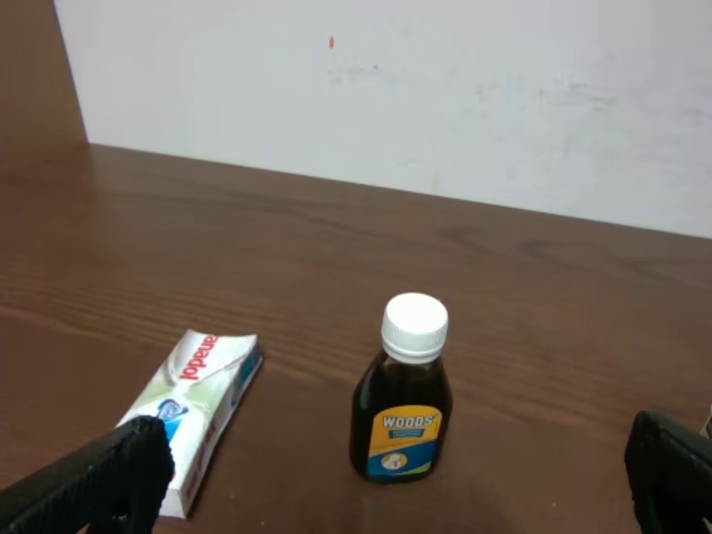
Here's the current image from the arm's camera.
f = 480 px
farther target (the spot at pixel (386, 218), the spot at pixel (429, 288)):
The spot at pixel (386, 218)
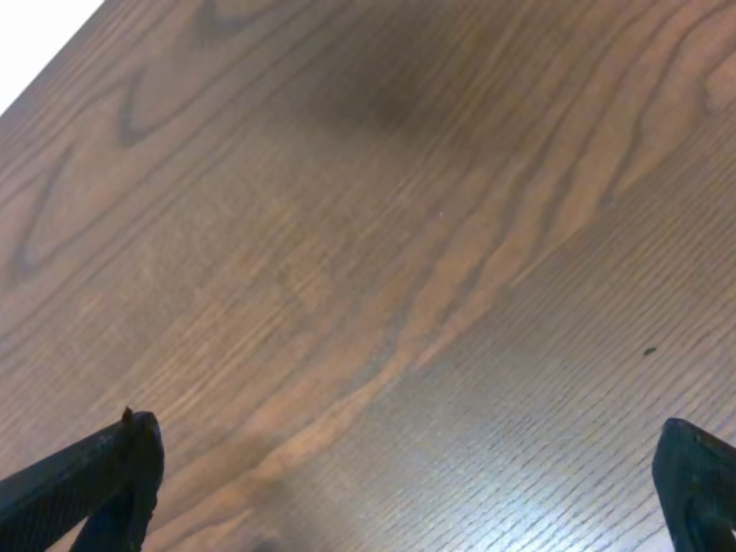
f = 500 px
farther target (the spot at pixel (641, 259), the spot at pixel (120, 74)):
The spot at pixel (120, 74)
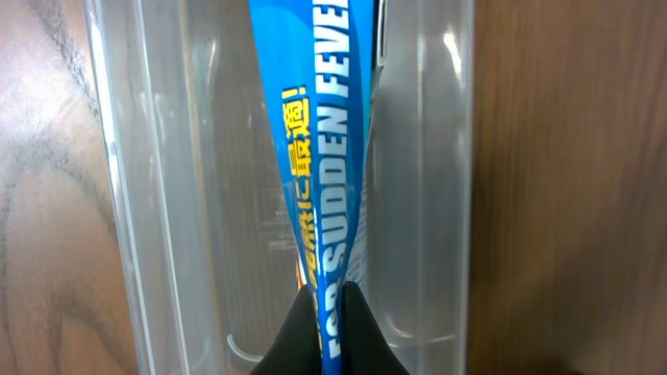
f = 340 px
farther target (the spot at pixel (644, 325), the spot at pixel (376, 115)):
The spot at pixel (644, 325)
